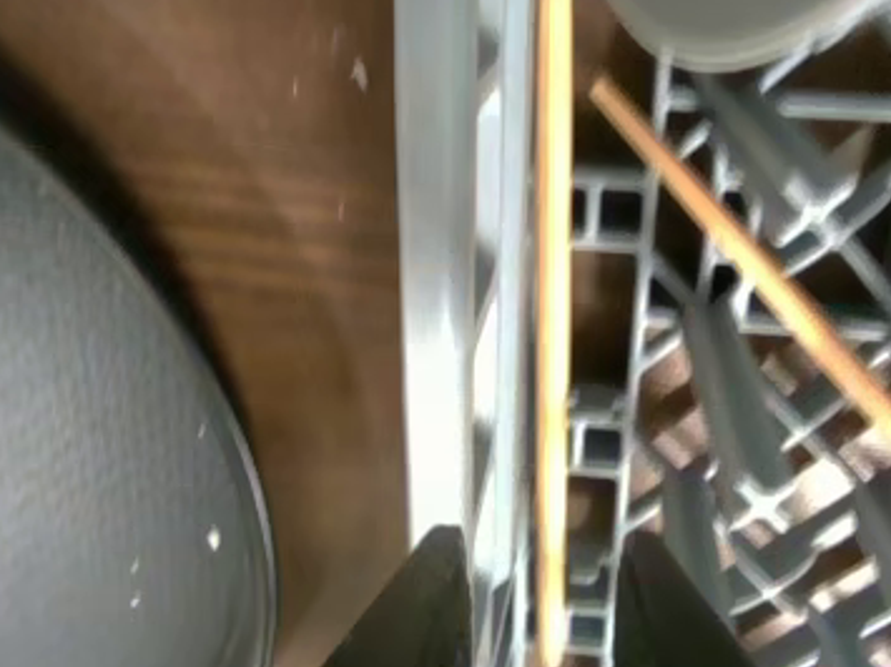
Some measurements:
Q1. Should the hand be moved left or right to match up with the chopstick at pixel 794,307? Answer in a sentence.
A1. Measured against the claw, the chopstick at pixel 794,307 lies right.

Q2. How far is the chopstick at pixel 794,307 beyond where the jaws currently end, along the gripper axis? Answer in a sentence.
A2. Along where the gripper points, the separation between its tips and the chopstick at pixel 794,307 is 100 mm.

